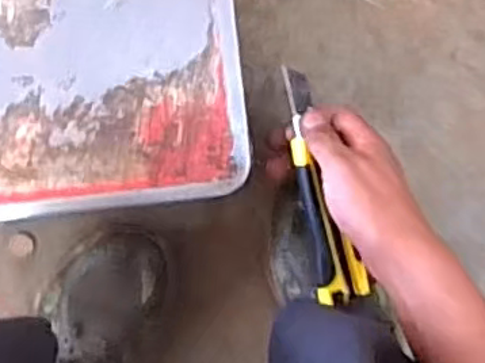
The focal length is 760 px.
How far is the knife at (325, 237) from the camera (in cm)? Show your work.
Edge pixels: (283, 68), (360, 301)
Real span across the line of sight ≈ 17.9 cm
Span in pixels = sqrt((360 - 283)^2 + (301 - 68)^2) = 245 px
Distance = focal length * real span / span in pixels = 760 * 17.9 / 245 = 55.5 cm
